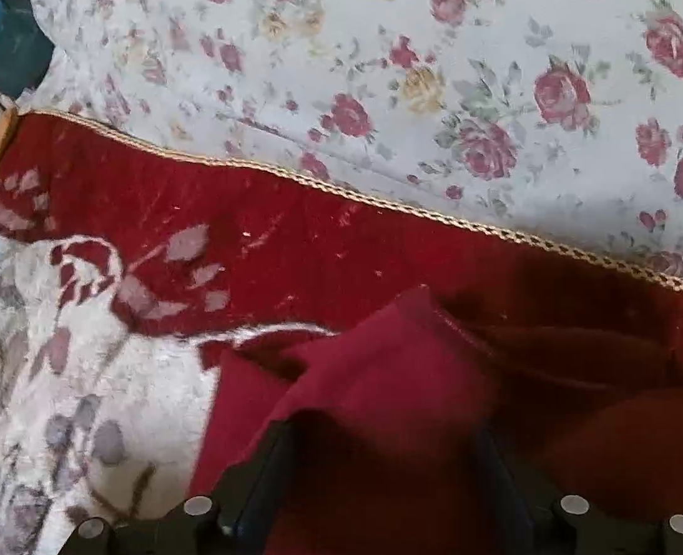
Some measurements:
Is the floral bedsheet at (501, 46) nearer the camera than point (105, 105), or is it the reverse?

Closer: the floral bedsheet at (501, 46)

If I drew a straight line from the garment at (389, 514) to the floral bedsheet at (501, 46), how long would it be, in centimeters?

I'd say 18 centimeters.

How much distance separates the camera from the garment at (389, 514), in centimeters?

9 centimeters, roughly.

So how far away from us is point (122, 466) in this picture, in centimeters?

Approximately 15 centimeters.

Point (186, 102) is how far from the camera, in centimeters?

It's 26 centimeters away.

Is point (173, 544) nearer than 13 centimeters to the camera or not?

yes

